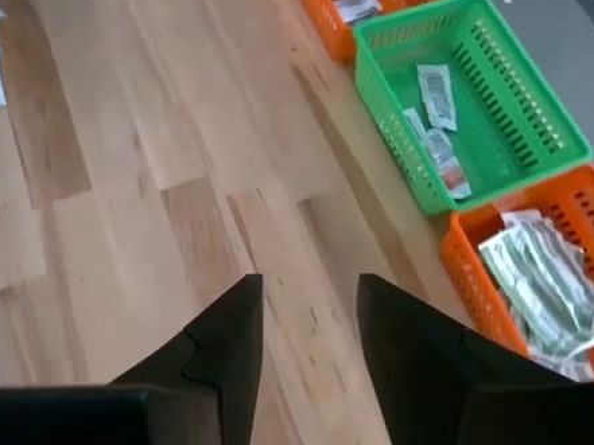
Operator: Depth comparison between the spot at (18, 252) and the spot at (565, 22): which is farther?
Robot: the spot at (565, 22)
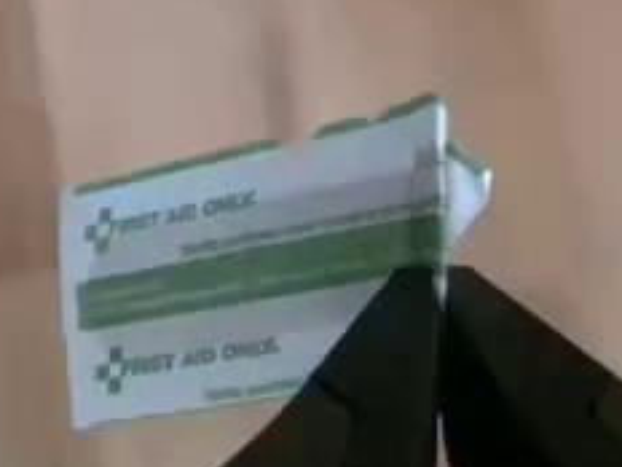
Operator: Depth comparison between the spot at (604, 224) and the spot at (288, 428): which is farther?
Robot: the spot at (604, 224)
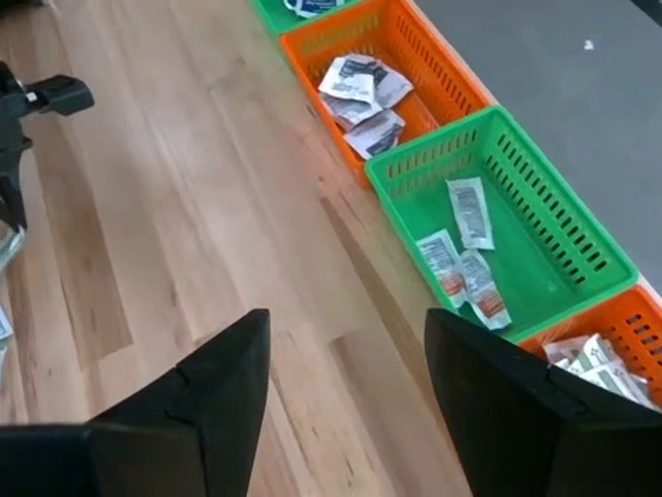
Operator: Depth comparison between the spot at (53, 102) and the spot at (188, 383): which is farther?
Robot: the spot at (53, 102)
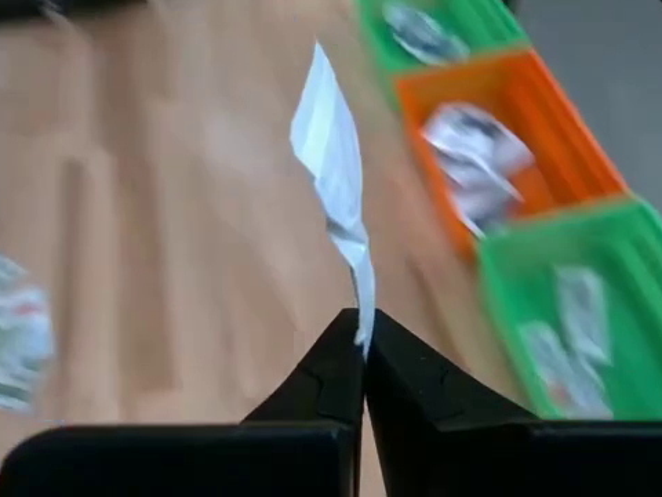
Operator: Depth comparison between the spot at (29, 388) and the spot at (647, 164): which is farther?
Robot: the spot at (647, 164)
